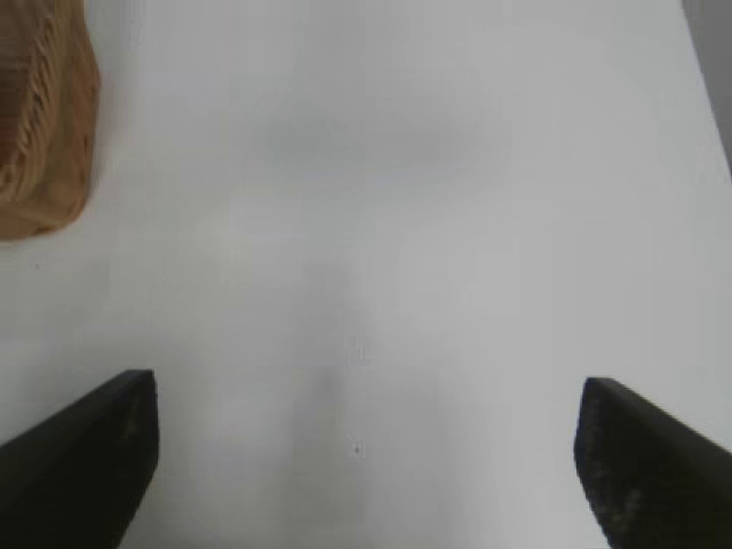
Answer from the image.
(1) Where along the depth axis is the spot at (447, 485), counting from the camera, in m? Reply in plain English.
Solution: Seen from the camera, the spot at (447, 485) lies at a depth of 0.291 m.
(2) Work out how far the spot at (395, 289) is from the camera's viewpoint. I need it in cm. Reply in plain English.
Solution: The camera sees the spot at (395, 289) at a depth of 33.2 cm.
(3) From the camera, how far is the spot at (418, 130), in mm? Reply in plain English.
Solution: The distance from the camera to the spot at (418, 130) is 370 mm.
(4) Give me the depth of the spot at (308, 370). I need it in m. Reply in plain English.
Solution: Relative to the camera, the spot at (308, 370) sits at a depth of 0.316 m.
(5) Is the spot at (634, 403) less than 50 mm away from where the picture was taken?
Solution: no
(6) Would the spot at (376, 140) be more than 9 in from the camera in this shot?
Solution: yes
